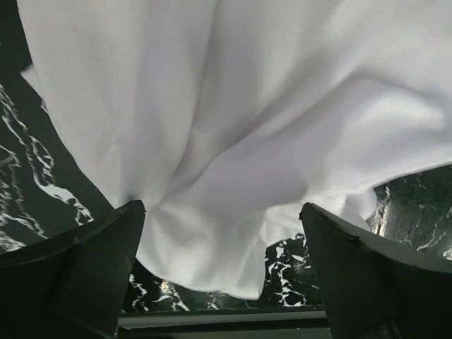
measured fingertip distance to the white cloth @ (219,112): 2.4 inches.
